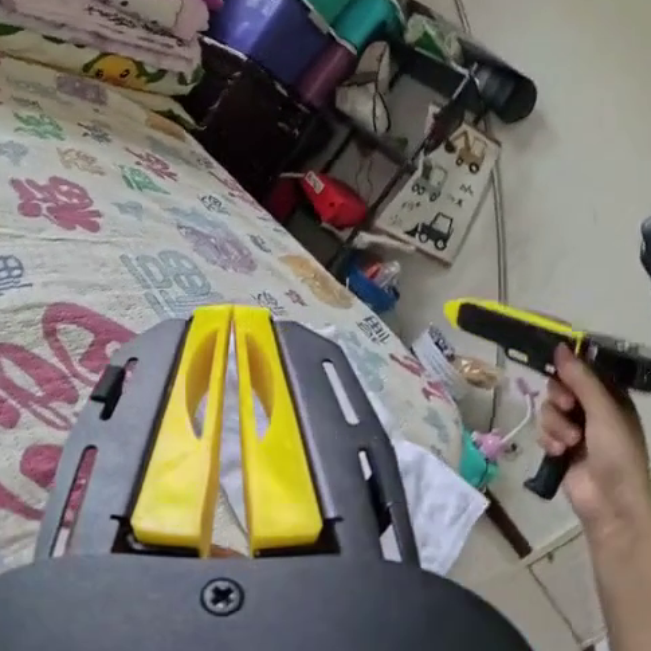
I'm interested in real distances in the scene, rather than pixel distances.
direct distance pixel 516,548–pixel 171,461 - 3.05 meters
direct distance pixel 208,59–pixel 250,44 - 0.22 meters
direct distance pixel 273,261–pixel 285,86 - 1.39 meters
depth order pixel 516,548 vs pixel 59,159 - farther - Pixel 516,548
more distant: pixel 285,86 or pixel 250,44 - Pixel 285,86
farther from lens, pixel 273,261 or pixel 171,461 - Pixel 273,261
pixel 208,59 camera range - 1.48 meters
